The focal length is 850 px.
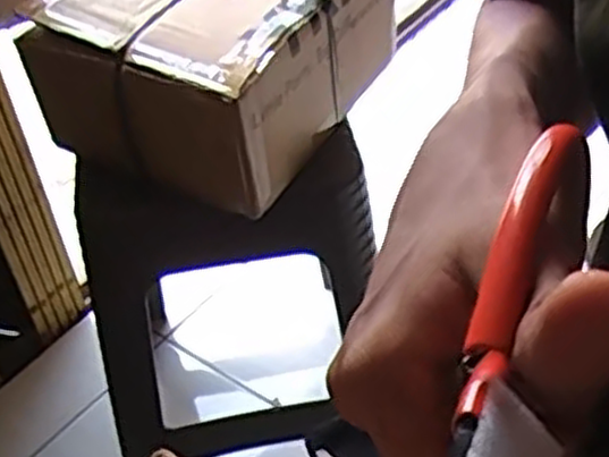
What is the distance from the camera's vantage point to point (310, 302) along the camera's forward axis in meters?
1.458

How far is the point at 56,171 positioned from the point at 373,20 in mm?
921

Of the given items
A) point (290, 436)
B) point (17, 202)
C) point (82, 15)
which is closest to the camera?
point (82, 15)

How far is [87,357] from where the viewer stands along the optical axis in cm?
125.5

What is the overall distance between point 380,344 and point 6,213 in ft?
3.415

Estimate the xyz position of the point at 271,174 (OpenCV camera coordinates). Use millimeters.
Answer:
(-28, -47, 746)

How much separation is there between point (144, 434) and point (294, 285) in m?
0.516

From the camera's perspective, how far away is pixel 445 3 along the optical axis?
2.051 meters

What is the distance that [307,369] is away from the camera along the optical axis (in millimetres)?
1464

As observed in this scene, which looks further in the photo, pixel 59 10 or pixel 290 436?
pixel 290 436

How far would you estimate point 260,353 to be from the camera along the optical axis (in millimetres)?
1423

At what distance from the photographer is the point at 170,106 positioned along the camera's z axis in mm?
712

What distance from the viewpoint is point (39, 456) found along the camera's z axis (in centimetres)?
112.6

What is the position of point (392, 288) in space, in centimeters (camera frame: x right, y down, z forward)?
(2.3, 1.5, 21.7)

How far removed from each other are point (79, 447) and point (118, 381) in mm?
302

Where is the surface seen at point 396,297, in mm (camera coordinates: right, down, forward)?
(23, 17, 209)

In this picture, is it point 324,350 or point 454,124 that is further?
point 324,350

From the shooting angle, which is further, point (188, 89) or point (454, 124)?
point (188, 89)

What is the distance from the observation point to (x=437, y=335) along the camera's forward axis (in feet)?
0.655

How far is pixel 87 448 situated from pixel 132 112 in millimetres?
618

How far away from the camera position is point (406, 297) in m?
0.204

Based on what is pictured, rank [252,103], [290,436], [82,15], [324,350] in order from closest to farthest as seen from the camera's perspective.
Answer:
1. [252,103]
2. [82,15]
3. [290,436]
4. [324,350]

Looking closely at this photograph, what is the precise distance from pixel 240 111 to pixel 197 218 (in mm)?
113
